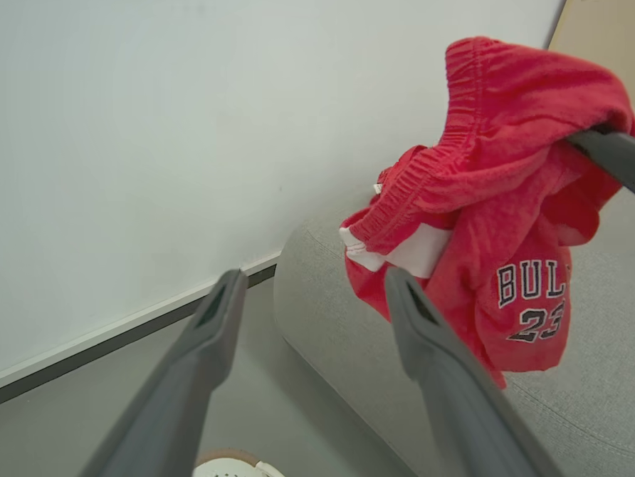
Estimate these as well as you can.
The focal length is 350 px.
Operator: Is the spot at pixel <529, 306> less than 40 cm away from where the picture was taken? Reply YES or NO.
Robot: YES
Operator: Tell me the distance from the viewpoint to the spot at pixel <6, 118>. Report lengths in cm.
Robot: 42.7
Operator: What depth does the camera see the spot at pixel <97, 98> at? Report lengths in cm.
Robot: 48.8
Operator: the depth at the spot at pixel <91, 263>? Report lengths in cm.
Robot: 59.3
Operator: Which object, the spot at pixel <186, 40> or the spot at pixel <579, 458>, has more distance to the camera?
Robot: spot at pixel <186, 40>
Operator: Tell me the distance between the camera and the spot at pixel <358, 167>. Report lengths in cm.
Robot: 97.9
